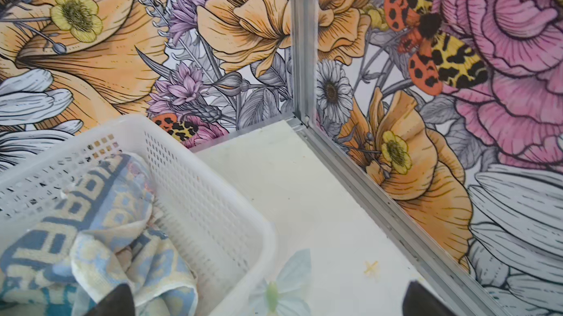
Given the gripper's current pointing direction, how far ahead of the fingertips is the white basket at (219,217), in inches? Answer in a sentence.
Looking down the gripper's axis, the fingertips are behind the white basket at (219,217) by 7.8 inches.

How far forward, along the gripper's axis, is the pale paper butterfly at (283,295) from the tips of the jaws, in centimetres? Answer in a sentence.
Ignoring sideways offset, the pale paper butterfly at (283,295) is ahead of the fingertips along the approach axis by 14.2 centimetres.

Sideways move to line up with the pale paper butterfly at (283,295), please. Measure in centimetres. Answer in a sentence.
The lateral move that lines the hand up with the pale paper butterfly at (283,295) is 1.9 centimetres right.

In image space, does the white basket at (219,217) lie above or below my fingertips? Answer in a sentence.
In the image, the white basket at (219,217) is above the fingertips.

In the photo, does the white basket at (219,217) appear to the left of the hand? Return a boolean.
true

